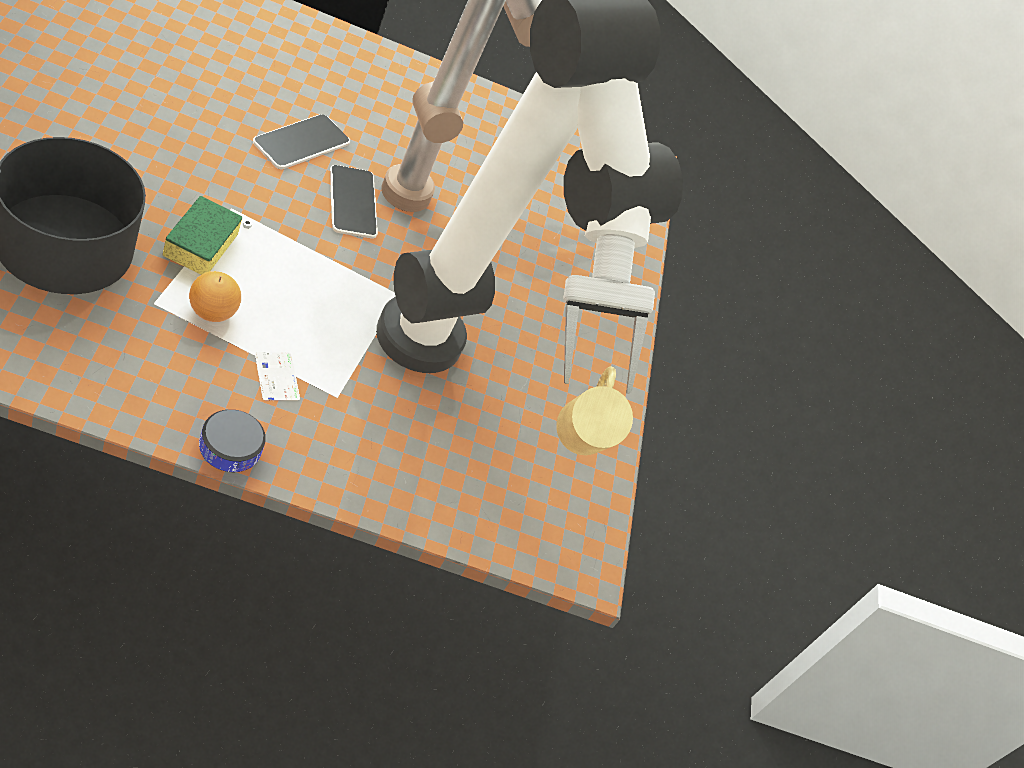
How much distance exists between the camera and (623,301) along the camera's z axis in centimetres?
160.8

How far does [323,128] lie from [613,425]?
0.931 meters

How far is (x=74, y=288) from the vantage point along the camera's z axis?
181.1 centimetres

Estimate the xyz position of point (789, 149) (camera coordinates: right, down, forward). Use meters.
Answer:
(0.921, -0.778, 4.268)

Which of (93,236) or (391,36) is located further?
(391,36)

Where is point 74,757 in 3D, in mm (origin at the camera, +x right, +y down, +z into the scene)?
(-778, 664, 2288)

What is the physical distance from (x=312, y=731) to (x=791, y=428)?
5.226ft

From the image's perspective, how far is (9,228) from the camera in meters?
1.742

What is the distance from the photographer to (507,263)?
7.111 ft

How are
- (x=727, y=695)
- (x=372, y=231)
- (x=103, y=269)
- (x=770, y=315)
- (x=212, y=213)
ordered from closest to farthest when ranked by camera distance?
(x=103, y=269)
(x=212, y=213)
(x=372, y=231)
(x=727, y=695)
(x=770, y=315)

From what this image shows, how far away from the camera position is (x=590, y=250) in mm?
2261

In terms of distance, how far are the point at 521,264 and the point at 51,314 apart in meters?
0.771

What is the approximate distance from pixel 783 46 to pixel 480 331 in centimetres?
267.0

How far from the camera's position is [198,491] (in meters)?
2.705

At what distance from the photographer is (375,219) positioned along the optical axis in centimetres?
211.1

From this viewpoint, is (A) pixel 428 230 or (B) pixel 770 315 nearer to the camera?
(A) pixel 428 230

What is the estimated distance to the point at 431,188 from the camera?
2164mm
